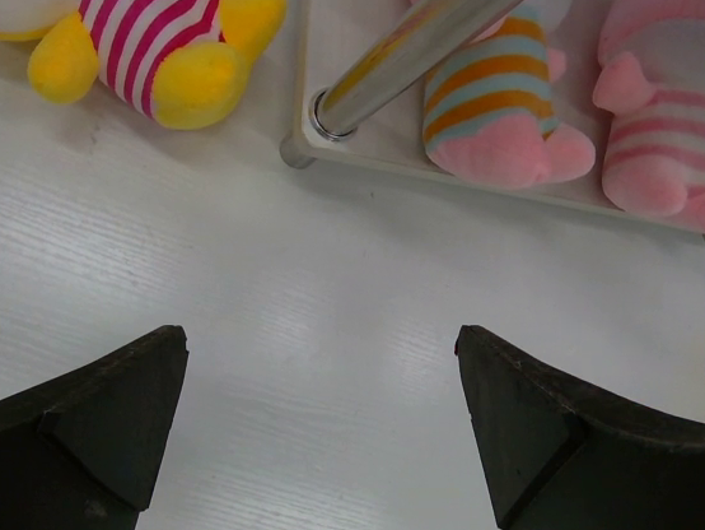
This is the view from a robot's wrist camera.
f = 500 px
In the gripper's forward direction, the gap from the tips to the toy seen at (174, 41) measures 16.1 cm.
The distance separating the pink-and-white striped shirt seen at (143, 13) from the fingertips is 19.1 cm.
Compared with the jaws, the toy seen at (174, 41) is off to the left.
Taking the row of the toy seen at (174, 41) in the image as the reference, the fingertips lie below it.
